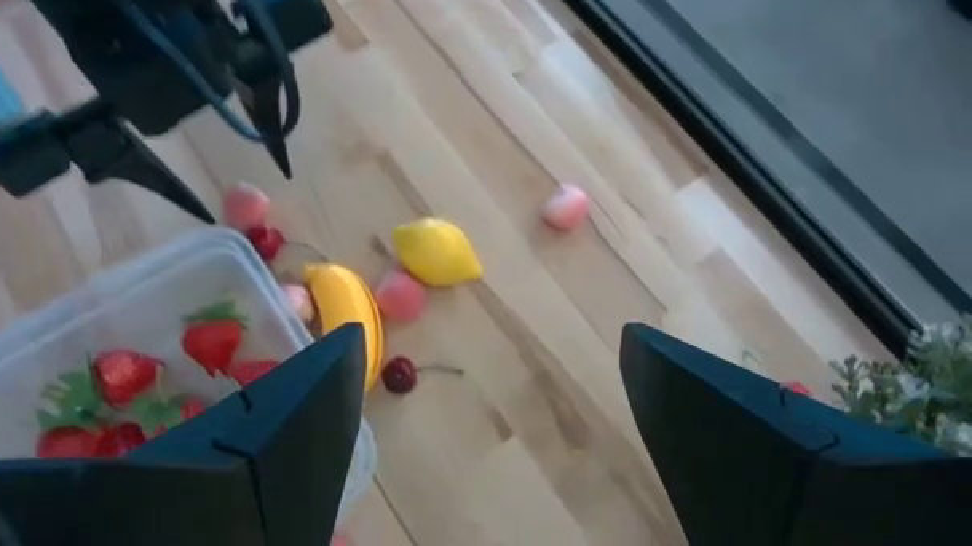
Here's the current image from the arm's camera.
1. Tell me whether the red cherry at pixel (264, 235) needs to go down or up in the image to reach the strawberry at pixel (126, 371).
Down.
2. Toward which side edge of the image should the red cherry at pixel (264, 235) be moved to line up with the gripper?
Right.
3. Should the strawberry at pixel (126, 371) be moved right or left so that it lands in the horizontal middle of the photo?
Right.
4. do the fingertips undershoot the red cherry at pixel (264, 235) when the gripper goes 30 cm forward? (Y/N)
N.
